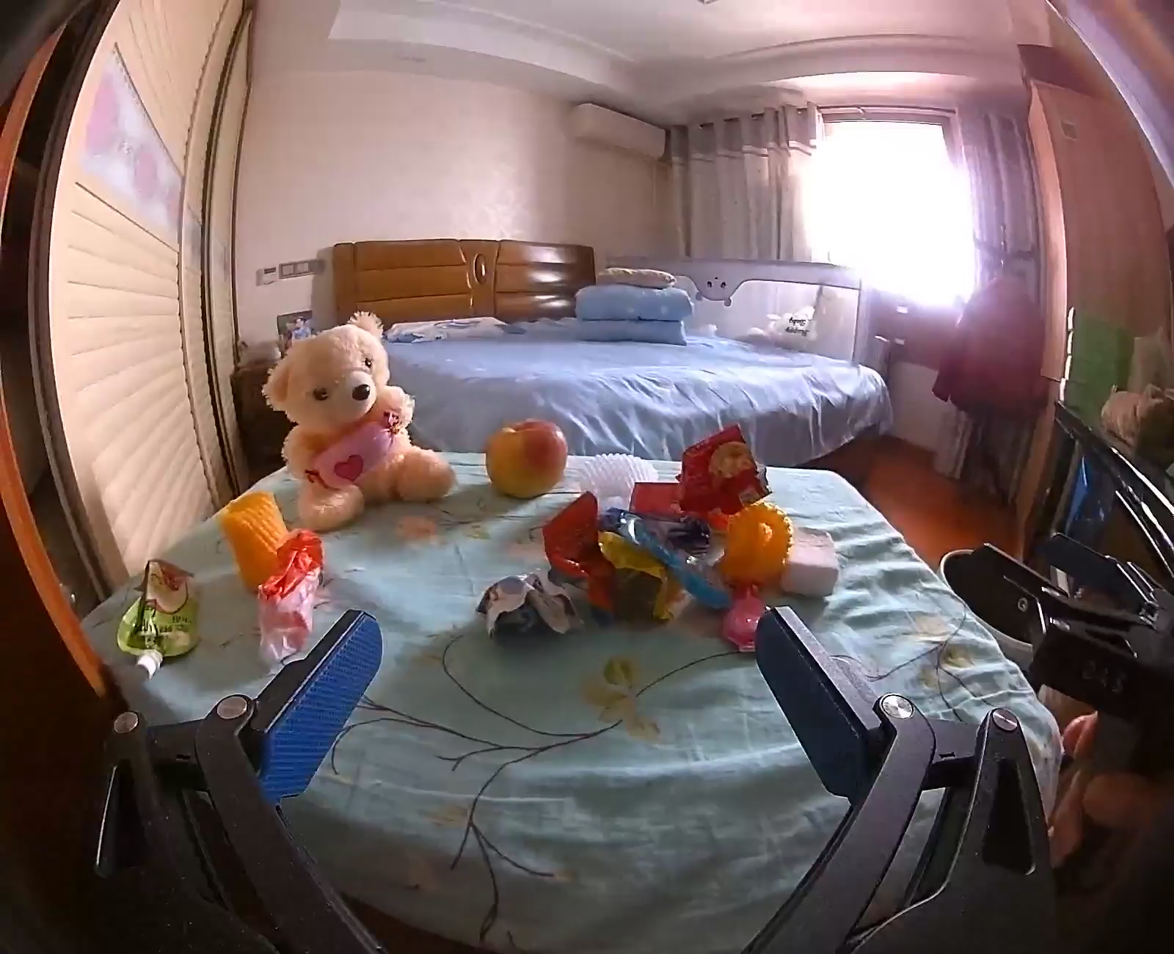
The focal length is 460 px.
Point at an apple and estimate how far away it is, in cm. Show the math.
Location: (527, 452)
Opposite edges: (487, 470), (567, 448)
Apparent size = √((567 − 487)² + (470 − 448)²) = 83 px
Actual size ≈ 9.2 cm
Depth = focal length × actual size ÷ apparent size = 460 × 9.2 ÷ 83 = 51.0 cm
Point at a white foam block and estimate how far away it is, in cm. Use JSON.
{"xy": [813, 568], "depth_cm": 32.2}
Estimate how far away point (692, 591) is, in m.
0.311
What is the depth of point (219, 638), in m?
0.264
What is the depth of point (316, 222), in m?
1.906
